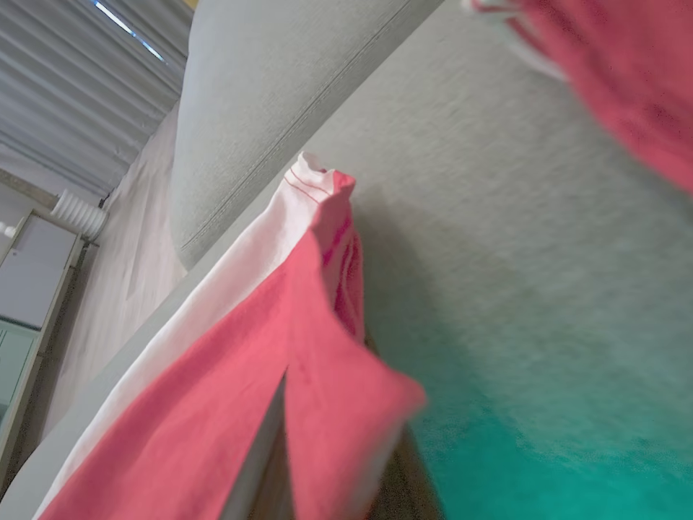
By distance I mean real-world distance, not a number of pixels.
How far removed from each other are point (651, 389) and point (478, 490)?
44 millimetres

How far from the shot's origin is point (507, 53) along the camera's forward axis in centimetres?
15.6

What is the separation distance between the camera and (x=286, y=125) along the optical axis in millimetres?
400

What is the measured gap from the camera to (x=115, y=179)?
10.931ft

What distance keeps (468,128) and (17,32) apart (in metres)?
3.769

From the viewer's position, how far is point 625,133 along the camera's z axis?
90 mm

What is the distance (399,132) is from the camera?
179 mm

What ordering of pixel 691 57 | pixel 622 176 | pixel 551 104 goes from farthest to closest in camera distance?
pixel 551 104 → pixel 622 176 → pixel 691 57

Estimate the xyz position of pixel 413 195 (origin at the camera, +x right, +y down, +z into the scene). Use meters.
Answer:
(0.027, -0.026, 0.147)

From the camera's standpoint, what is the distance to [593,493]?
72mm

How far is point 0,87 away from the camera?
8.730 feet

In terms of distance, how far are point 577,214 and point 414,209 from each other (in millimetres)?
56

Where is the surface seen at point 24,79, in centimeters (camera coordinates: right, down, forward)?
(-251.1, -141.4, 268.9)

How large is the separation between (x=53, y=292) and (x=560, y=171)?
2.716 m

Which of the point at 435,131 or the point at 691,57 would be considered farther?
the point at 435,131

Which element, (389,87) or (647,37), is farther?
(389,87)

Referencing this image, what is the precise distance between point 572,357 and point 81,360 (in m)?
2.135

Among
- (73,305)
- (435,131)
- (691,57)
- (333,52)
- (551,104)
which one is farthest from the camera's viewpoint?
(73,305)

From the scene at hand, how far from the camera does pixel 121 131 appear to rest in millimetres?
3123

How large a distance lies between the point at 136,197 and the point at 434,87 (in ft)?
9.067

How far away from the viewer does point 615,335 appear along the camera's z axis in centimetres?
8.3

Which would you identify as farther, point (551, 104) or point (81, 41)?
point (81, 41)

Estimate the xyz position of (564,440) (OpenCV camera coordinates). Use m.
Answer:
(0.050, 0.041, 0.079)
